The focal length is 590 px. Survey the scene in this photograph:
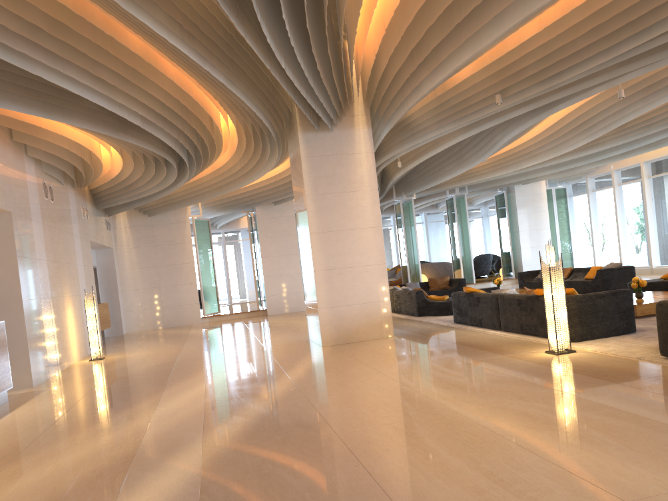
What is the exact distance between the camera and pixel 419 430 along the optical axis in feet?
14.0

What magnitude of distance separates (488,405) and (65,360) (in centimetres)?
865

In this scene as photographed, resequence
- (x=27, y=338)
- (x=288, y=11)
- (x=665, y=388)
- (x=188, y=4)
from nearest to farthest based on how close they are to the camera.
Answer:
(x=665, y=388) < (x=188, y=4) < (x=288, y=11) < (x=27, y=338)

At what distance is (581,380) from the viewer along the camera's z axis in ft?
17.2

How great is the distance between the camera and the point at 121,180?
14.0 meters

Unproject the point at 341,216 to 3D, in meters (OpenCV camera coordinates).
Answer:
(0.12, -0.56, 9.84)

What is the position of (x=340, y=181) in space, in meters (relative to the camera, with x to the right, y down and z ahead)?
(0.11, -1.14, 9.87)

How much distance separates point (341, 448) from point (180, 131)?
7.24 m

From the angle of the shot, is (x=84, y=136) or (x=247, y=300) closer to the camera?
(x=84, y=136)

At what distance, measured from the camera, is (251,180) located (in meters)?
14.2

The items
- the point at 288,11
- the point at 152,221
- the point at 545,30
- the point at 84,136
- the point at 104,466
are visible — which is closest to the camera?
the point at 104,466

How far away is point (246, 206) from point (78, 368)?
9.55 metres

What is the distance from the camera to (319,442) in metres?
4.27

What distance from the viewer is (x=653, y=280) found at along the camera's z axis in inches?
459

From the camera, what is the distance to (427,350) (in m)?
7.98

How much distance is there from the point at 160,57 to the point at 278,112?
2.42 metres

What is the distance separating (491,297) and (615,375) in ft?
12.9

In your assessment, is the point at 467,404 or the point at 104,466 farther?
the point at 467,404

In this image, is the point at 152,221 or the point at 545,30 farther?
the point at 152,221

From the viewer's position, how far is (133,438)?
5.01 meters

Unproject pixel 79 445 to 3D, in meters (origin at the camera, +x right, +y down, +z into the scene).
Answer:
(-2.16, 1.65, 5.00)

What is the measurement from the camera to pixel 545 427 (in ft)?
13.0

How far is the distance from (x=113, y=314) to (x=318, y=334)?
33.2 feet
